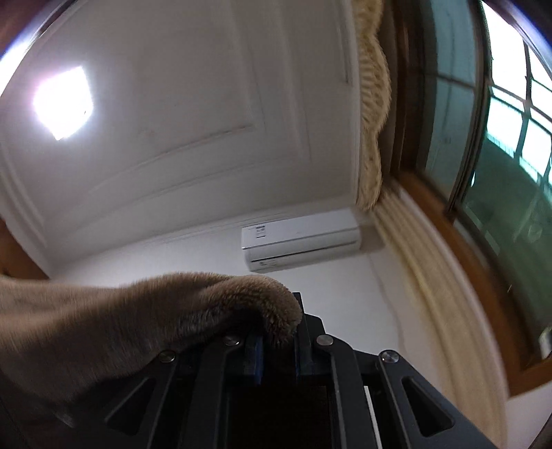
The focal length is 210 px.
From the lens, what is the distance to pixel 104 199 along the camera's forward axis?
5.209 feet

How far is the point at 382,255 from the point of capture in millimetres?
1414

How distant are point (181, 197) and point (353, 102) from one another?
5.412 ft

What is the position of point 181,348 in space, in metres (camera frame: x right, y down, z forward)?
(-0.040, 0.043, 0.074)

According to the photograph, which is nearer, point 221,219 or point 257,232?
point 257,232

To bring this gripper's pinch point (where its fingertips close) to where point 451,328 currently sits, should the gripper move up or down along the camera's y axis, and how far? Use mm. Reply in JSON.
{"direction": "down", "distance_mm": 370}

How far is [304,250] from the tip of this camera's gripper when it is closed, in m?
1.321

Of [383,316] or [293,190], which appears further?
[293,190]

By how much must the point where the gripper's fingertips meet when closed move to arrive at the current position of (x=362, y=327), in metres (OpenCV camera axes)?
(0.481, 0.449, 0.983)

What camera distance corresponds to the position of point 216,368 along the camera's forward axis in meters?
0.061

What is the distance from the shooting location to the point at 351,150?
63.02 inches

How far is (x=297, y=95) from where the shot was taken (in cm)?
124.7

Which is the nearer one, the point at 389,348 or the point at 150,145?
the point at 389,348

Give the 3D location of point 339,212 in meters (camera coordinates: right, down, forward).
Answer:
(0.438, -0.236, 1.509)

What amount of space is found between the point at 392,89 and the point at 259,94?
912 mm

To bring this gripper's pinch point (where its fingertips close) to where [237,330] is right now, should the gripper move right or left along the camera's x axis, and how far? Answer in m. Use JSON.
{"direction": "left", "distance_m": 0.019}

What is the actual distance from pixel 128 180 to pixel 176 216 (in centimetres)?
61.6

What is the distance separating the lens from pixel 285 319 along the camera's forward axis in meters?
0.085

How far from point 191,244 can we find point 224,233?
1.030 ft

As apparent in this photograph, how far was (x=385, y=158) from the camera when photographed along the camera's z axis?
1348mm

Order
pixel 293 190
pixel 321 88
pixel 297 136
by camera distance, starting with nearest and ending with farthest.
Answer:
pixel 321 88
pixel 297 136
pixel 293 190

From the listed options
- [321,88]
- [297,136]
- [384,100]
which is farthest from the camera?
[297,136]

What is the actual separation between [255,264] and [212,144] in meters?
0.980

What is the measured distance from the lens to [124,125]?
1.174 m

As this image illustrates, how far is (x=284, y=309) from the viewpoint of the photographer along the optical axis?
86mm

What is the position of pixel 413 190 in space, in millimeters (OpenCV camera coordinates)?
(905, -361, 1198)

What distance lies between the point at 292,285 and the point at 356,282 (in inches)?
16.61
